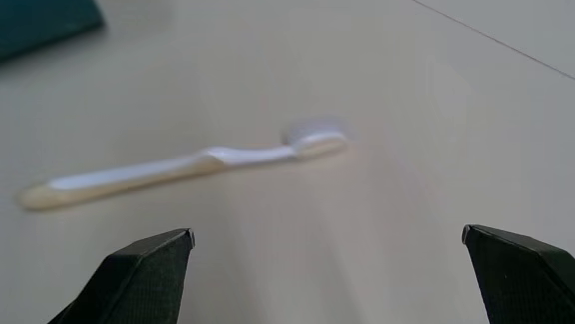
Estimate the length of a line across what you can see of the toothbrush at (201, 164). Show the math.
True span ≈ 16.2 cm
Endpoints: (21, 205), (343, 132)
Span in pixels = √((343 - 21)² + (205 - 132)²) = 330 px
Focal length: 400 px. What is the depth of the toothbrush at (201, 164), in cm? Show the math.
Distance from the camera = focal length · true span / span in pixels = 400 · 16.2 / 330 = 19.6 cm
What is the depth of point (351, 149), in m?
0.214
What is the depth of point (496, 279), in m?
0.087
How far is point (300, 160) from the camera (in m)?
0.208
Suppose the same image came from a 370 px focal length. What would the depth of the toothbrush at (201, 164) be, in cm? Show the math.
Distance from the camera = focal length · true span / span in pixels = 370 · 16.2 / 330 = 18.2 cm
